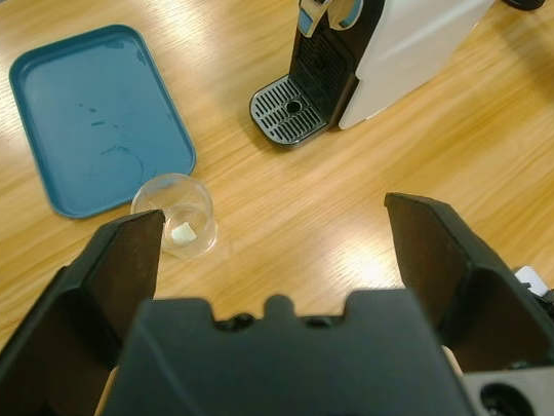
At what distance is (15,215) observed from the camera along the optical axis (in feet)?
1.104

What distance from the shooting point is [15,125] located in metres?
0.367

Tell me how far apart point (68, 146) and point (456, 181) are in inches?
19.41

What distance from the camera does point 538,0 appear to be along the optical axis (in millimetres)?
522

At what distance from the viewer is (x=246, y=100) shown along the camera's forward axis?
41.6cm

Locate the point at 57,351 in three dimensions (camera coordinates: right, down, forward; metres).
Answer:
(-0.051, 0.033, 0.067)

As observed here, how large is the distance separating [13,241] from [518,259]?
23.83 inches

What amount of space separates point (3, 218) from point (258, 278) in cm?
29.5

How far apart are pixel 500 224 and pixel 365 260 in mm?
191

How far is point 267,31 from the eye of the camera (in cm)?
45.4

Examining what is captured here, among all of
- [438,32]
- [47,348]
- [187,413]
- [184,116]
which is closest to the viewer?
[187,413]

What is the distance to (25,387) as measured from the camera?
0.056 m

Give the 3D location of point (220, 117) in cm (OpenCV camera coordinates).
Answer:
(-7.4, -11.6, 40.4)

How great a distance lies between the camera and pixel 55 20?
41.9 centimetres

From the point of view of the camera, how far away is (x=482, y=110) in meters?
0.454

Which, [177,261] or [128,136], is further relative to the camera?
[128,136]

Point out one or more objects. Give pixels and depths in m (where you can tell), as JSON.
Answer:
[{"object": "teal tray", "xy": [95, 110], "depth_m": 0.386}, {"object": "clear glass", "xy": [176, 215]}]
